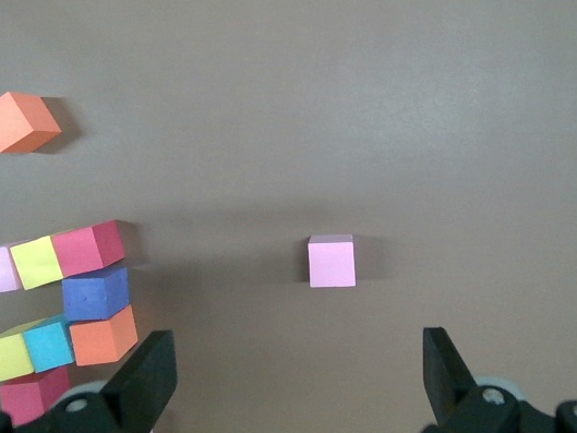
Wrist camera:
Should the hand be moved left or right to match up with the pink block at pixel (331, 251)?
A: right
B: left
A
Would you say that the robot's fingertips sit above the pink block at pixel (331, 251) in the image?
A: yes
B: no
B
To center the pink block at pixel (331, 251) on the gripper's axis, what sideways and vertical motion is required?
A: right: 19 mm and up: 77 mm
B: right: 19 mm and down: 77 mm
B
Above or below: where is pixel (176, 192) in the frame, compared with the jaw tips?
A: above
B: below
A
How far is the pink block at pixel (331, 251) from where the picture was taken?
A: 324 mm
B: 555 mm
B
